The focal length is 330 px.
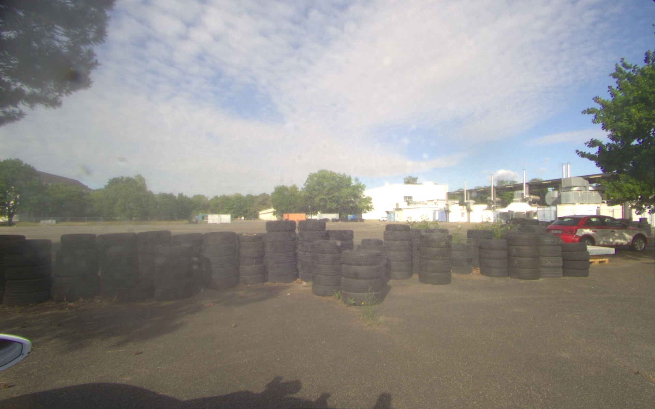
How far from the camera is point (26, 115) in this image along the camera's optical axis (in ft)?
26.8

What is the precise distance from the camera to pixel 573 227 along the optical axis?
13.2m

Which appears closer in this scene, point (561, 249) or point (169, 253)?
point (169, 253)

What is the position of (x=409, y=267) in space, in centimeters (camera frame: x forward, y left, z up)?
(754, -184, -122)

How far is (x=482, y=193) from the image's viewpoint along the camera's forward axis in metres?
74.9

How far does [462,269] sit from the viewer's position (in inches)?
336

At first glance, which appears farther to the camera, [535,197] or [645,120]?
[535,197]

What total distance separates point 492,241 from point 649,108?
564cm

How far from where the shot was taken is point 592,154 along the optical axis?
11.7 m

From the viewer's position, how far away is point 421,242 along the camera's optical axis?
8.05 m

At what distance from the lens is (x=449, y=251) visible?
7069 mm

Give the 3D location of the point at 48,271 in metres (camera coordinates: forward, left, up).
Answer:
(6.10, 5.08, -1.07)

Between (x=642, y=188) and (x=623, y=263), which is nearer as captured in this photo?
(x=642, y=188)

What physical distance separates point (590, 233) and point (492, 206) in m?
57.3

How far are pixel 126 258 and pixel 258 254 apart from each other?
8.10 ft

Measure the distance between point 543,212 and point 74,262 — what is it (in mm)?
60088

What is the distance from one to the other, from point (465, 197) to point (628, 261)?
66062 millimetres

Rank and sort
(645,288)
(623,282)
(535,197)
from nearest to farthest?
1. (645,288)
2. (623,282)
3. (535,197)

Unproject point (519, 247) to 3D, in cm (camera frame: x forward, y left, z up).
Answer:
(794, -453, -84)

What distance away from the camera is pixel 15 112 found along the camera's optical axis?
803 cm

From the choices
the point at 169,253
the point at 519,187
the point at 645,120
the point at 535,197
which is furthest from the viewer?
the point at 519,187

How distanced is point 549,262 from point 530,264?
62cm

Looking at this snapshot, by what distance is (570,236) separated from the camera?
13156 mm
